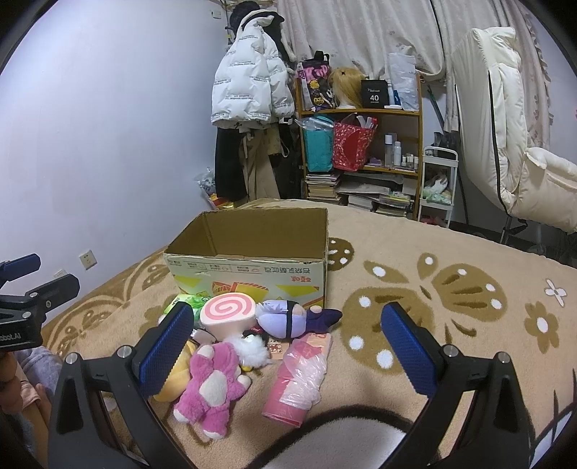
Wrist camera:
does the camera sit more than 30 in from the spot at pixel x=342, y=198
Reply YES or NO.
YES
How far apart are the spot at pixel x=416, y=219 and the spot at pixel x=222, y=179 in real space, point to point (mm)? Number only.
1146
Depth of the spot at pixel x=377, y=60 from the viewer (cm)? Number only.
86.6
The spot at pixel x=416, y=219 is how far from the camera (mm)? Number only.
1085
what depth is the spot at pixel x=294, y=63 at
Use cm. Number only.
109.6
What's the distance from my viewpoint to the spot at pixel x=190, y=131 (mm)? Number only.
1206
